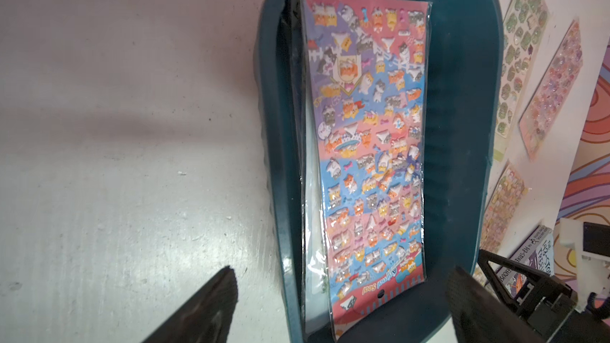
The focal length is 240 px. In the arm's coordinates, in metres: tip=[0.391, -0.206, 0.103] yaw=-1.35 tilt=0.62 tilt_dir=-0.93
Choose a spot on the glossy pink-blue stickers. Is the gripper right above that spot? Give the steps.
Glossy pink-blue stickers: pixel (371, 144)
Going straight down, the gripper lands at: (270, 200)
Offset right in the image ≈ 0.064 m
Offset up in the image ≈ 0.035 m
Image right, in the arm's axes = (cos(yaw), sin(yaw)) = (cos(-1.35), sin(-1.35)) = (0.219, -0.976)
Image up, in the arm's axes = (-sin(yaw), cos(yaw)) = (0.976, 0.219)
Move = offset right * image right + offset up * image up = 0.064 * (0.219, -0.976) + 0.035 * (0.976, 0.219) = (0.048, -0.055) m
Target = tip + move = (0.391, -0.206) + (0.048, -0.055) = (0.439, -0.261) m
Distance to move = sqrt(0.048^2 + (-0.055)^2) = 0.073 m
Lined up (within 0.02 m)? 0.073 >= 0.02, so no
